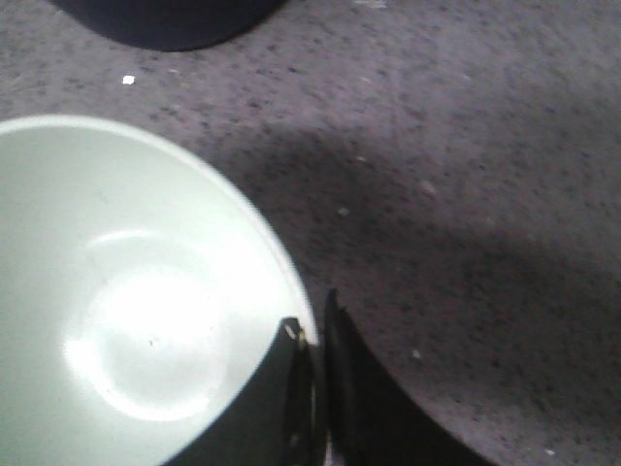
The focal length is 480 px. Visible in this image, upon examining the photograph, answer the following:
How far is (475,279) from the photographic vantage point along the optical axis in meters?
0.196

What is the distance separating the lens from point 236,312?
0.148m

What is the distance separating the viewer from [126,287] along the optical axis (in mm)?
154

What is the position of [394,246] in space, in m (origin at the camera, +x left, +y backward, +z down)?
(-0.037, -0.204, 0.010)

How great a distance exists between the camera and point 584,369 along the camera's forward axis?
0.185 meters

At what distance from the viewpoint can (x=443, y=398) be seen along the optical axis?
194 millimetres

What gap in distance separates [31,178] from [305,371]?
9.2cm

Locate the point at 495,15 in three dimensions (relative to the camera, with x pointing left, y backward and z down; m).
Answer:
(-0.080, -0.204, -0.087)

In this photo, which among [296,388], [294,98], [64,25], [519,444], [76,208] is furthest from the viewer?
[64,25]

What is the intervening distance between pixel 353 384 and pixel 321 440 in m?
0.024

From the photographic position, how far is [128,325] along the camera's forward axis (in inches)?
6.08

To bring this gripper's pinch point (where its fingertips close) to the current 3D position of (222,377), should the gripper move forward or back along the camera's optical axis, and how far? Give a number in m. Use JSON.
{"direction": "forward", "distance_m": 0.034}

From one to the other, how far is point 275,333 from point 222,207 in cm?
3.9

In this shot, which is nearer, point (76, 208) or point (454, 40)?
point (76, 208)

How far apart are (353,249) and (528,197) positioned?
0.074 meters

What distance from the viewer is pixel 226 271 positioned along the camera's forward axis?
145mm

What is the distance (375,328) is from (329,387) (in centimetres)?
10.9

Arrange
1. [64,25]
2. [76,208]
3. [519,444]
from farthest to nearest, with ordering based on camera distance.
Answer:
1. [64,25]
2. [519,444]
3. [76,208]

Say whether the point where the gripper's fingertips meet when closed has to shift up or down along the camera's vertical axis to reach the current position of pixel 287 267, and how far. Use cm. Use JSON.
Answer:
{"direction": "up", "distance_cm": 2.2}

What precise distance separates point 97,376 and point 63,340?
1.6 centimetres

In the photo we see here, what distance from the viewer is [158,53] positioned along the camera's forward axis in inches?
9.26

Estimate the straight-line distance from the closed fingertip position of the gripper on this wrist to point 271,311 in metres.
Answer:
0.024

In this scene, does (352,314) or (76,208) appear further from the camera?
(352,314)

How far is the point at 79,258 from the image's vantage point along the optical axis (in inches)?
5.88

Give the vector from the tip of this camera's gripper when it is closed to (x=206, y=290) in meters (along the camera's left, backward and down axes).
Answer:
(0.035, -0.034, -0.010)

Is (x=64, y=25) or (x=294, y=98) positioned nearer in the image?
(x=294, y=98)

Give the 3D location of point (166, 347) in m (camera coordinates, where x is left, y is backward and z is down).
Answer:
(0.045, -0.154, 0.040)
